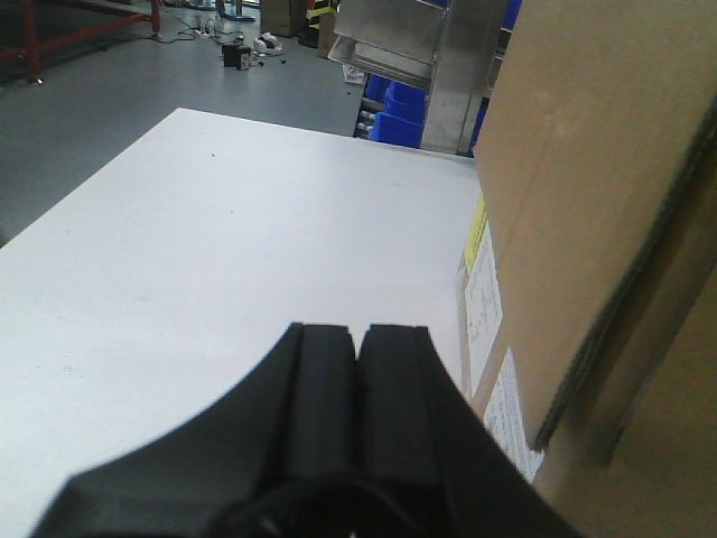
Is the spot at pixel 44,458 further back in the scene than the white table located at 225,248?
no
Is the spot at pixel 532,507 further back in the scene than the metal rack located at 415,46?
no
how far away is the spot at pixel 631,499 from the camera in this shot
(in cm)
15 cm
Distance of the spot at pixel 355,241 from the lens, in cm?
50 cm
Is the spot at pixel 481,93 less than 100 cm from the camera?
yes
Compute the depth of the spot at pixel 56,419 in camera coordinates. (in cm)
29 cm
